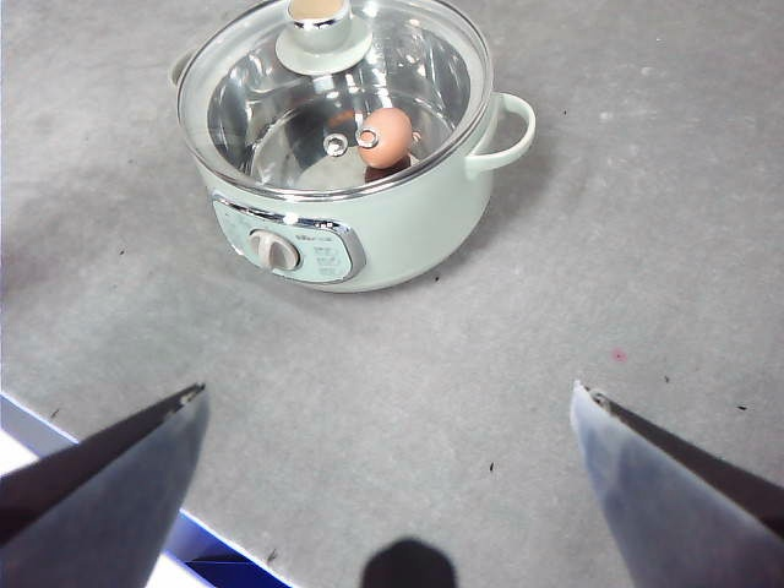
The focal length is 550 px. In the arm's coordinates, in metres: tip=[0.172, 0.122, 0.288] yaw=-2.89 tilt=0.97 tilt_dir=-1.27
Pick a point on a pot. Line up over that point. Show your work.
Pot: at (404, 233)
Spot straight below the gripper: (427, 568)
Gap right in the picture ≈ -0.010 m
Gap up in the picture ≈ 0.208 m
Picture right, in the arm's axes = (cos(yaw), sin(yaw)) = (cos(-2.89), sin(-2.89)) = (-0.969, -0.249)
Picture up, in the arm's axes = (-sin(yaw), cos(yaw)) = (0.249, -0.969)
Move = gap right * picture right + gap up * picture up = -0.010 * (-0.969, -0.249) + 0.208 * (0.249, -0.969) = (0.061, -0.199) m
Goal = tip + move = (0.172, 0.122) + (0.061, -0.199) = (0.233, -0.077) m
Length of the move = sqrt(0.061^2 + (-0.199)^2) = 0.208 m
Lined up before moving (within 0.02 m)? 0.208 >= 0.02, so no
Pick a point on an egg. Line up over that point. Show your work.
Egg: at (384, 137)
Spot straight below the gripper: (427, 568)
Gap right in the picture ≈ -0.024 m
Gap up in the picture ≈ 0.284 m
Picture right, in the arm's axes = (cos(yaw), sin(yaw)) = (cos(-2.89), sin(-2.89)) = (-0.969, -0.249)
Picture up, in the arm's axes = (-sin(yaw), cos(yaw)) = (0.249, -0.969)
Move = gap right * picture right + gap up * picture up = -0.024 * (-0.969, -0.249) + 0.284 * (0.249, -0.969) = (0.094, -0.269) m
Goal = tip + move = (0.172, 0.122) + (0.094, -0.269) = (0.266, -0.147) m
Length of the move = sqrt(0.094^2 + (-0.269)^2) = 0.285 m
Lined up before moving (within 0.02 m)? 0.285 >= 0.02, so no
